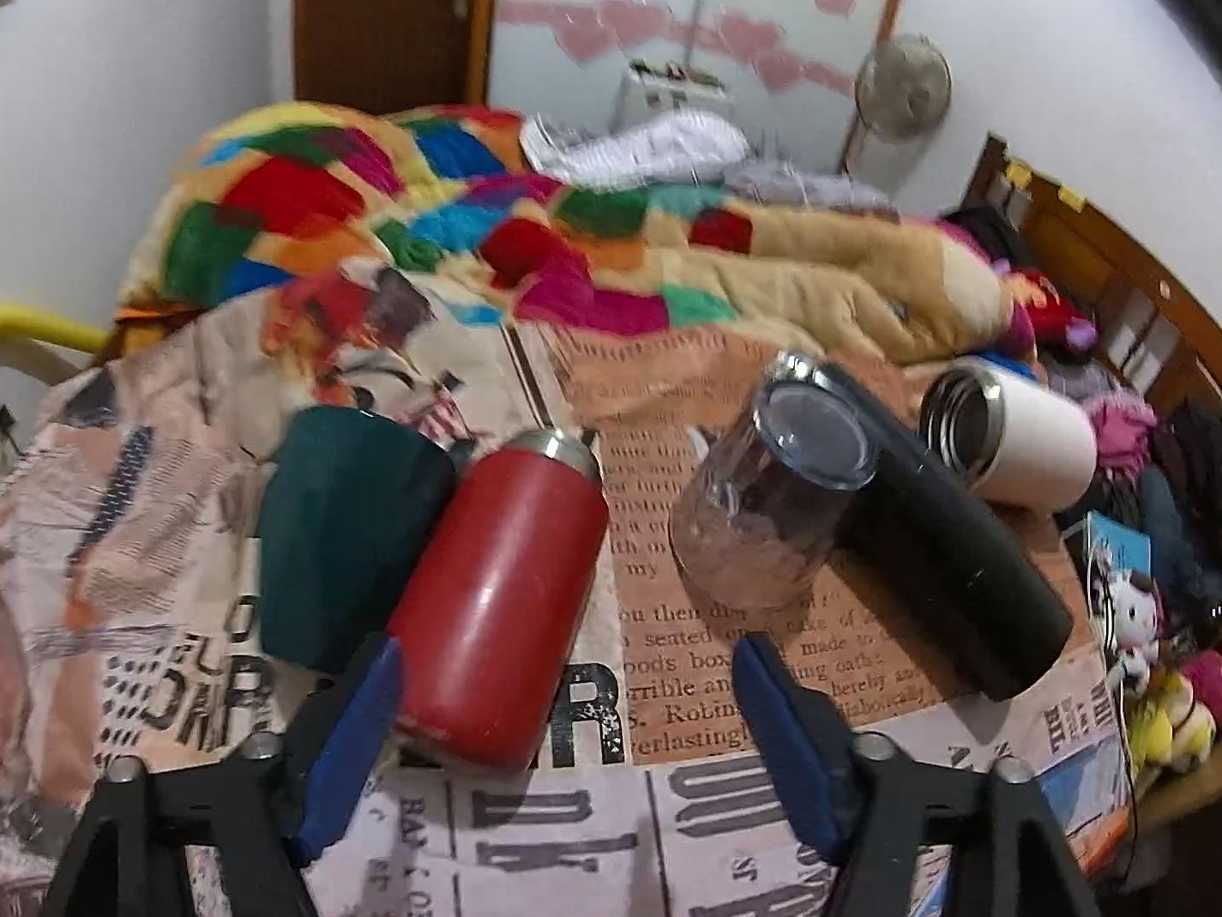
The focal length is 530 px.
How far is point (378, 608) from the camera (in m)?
0.167
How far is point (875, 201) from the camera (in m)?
0.611
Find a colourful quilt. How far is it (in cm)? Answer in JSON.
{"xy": [298, 188], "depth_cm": 45.3}
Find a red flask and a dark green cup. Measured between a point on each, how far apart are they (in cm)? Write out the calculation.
Red flask: at (493, 602), depth ≈ 16.1 cm
Dark green cup: at (360, 486), depth ≈ 16.5 cm
Difference across the image ≈ 5.8 cm
Depth difference = 16.5 − 16.1 = 0.4 cm
Distance = √(difference across the image² + depth difference²) = √(5.8² + 0.4²) = 5.8 cm
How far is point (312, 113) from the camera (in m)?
0.570
